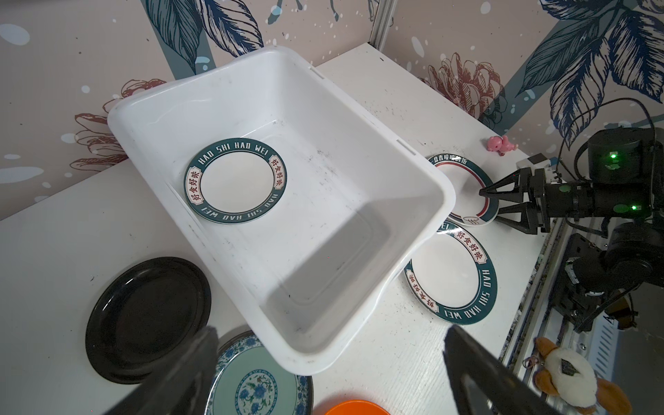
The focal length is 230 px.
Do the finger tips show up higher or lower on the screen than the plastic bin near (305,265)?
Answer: lower
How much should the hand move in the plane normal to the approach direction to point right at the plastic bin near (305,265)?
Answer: left 39mm and down 183mm
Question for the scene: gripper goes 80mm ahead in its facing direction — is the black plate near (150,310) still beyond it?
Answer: yes
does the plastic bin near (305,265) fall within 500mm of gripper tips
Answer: yes
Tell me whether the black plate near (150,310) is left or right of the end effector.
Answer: left
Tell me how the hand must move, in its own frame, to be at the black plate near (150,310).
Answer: left 254mm, down 191mm and forward 176mm
